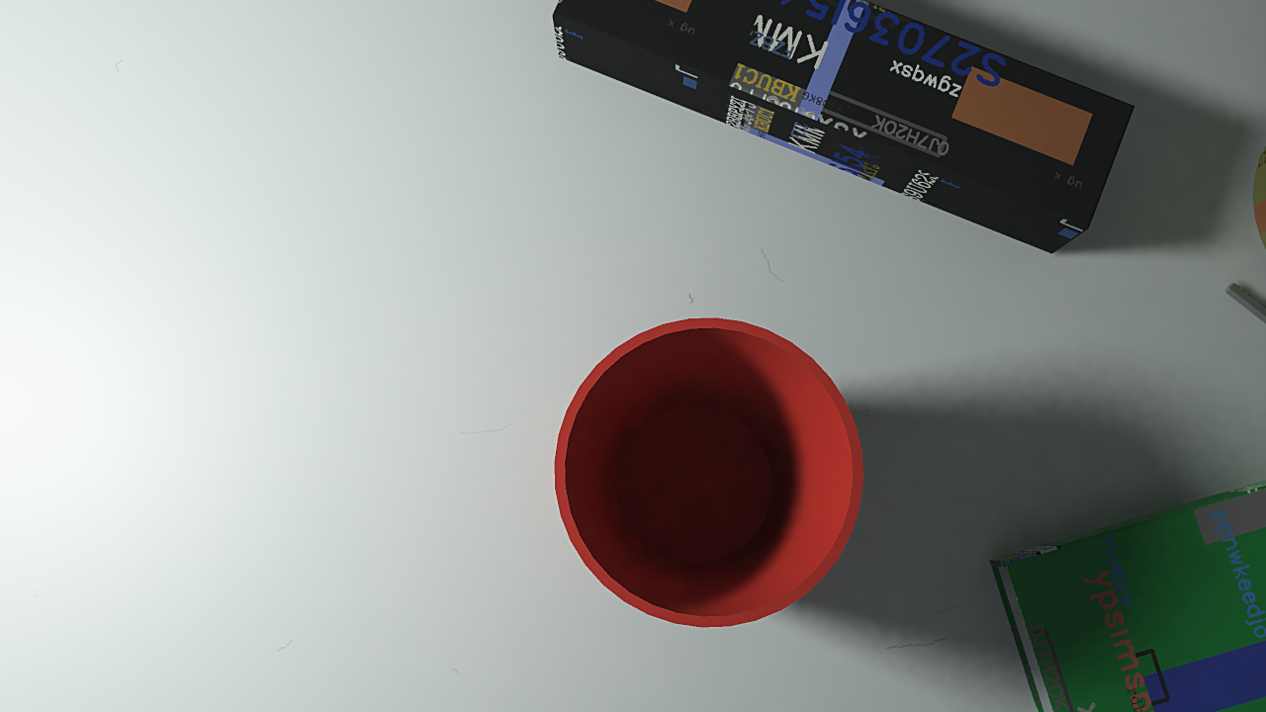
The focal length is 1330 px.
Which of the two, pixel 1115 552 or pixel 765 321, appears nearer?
pixel 1115 552

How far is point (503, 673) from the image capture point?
0.465 m

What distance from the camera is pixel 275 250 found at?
0.486 metres

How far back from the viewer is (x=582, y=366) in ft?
1.575

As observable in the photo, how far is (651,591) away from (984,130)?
7.63 inches

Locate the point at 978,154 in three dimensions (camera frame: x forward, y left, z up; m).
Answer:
(0.448, -0.116, 0.068)

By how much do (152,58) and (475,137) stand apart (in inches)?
4.90

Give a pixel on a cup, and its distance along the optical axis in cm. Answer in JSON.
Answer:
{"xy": [708, 472], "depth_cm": 47.1}

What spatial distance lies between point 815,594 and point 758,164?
0.157m

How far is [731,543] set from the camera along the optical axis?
46.7 cm

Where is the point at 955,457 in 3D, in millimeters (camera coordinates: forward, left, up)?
(475, -115, -36)

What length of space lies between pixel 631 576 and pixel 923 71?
0.650 ft

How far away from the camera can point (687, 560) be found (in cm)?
46.6

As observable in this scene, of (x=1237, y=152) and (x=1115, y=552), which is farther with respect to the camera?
(x=1237, y=152)

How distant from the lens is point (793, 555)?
403 millimetres

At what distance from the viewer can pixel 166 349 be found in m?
0.481

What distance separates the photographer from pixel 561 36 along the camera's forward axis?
1.550ft
